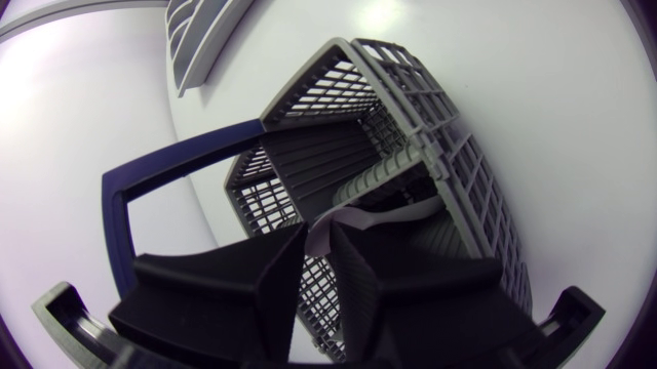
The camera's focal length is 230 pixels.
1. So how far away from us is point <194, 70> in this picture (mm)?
344 millimeters
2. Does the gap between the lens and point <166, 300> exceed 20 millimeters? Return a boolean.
true
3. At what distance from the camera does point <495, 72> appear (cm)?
12.8 centimeters
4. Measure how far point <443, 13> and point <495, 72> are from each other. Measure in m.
0.063 meters
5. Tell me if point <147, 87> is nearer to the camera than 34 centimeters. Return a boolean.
false
